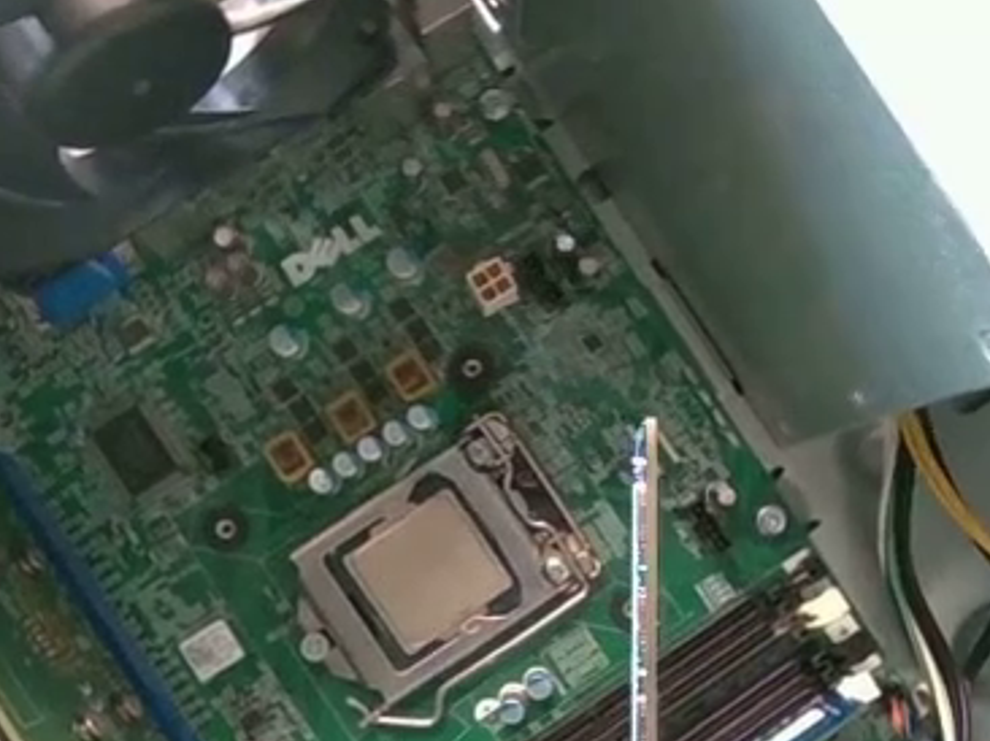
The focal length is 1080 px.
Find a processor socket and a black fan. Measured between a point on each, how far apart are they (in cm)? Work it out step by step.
Processor socket: at (461, 561), depth ≈ 27.2 cm
Black fan: at (9, 114), depth ≈ 17.9 cm
Gap in the image plane ≈ 10.5 cm
Depth gap = 27.2 − 17.9 = 9.3 cm
Total distance = √(gap in the image plane² + depth gap²) = √(10.5² + 9.3²) = 14.0 cm
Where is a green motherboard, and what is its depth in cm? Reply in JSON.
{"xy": [255, 507], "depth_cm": 27.4}
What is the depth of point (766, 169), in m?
0.193
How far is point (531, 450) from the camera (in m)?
0.280
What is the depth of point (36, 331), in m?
0.272
